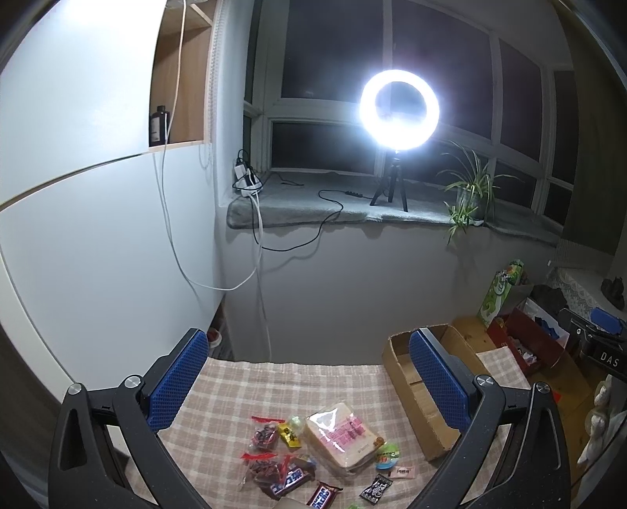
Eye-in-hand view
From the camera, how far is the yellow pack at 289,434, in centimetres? 30.2 centimetres
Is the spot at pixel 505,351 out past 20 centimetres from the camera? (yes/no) Yes
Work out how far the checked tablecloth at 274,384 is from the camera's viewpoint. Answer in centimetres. 39.6 centimetres
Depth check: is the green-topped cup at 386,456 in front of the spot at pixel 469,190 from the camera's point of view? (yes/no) Yes
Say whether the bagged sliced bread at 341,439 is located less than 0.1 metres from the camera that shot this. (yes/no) No
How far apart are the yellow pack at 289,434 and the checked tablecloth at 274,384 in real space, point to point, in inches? 4.2 inches
